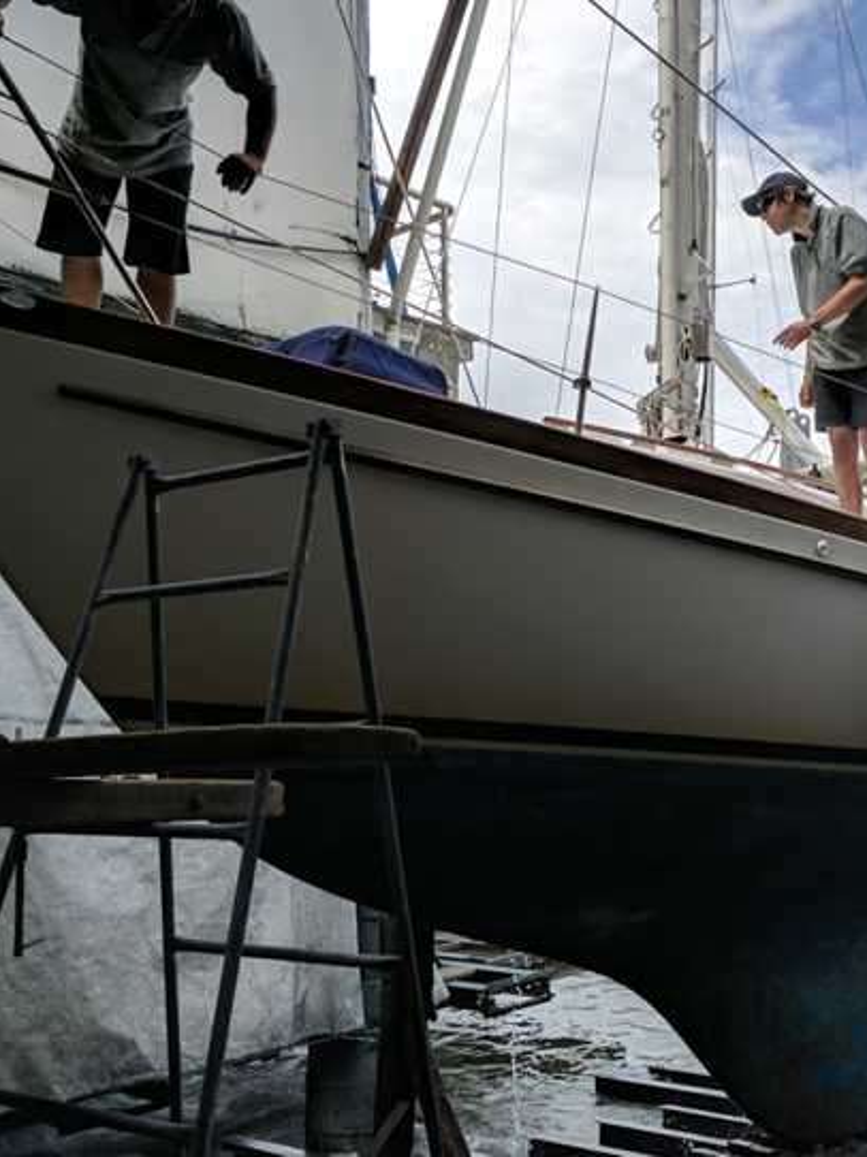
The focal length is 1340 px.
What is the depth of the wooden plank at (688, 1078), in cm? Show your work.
Opposite edges: (647, 1070), (718, 1083)
Physical span: about 34.7 cm
Span in pixels = sqrt((718 - 647)^2 + (1083 - 1070)^2) = 72 px
Depth = focal length * physical span / span in pixels = 1340 * 34.7 / 72 = 645.8 cm
